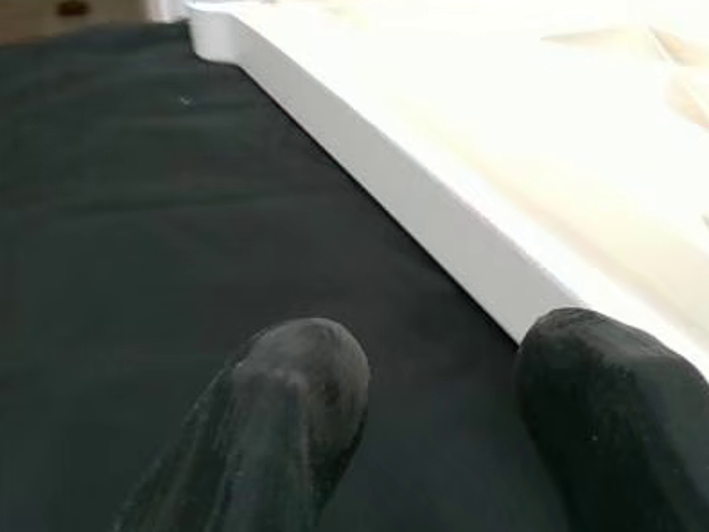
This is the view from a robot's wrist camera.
sensor-to-spot at pixel 92,139 distance: 38.8 cm
the spot at pixel 700,392 distance to camera: 6.9 cm
the spot at pixel 316,466 z distance from camera: 7.6 cm
3D distance between the spot at pixel 297,114 and the spot at pixel 700,392: 32.4 cm
depth at the spot at pixel 266,193: 33.0 cm
estimated depth of the spot at pixel 679,385: 7.0 cm
dist the spot at pixel 92,139 to the spot at pixel 316,466: 35.0 cm
the spot at pixel 325,446 depth value: 8.1 cm
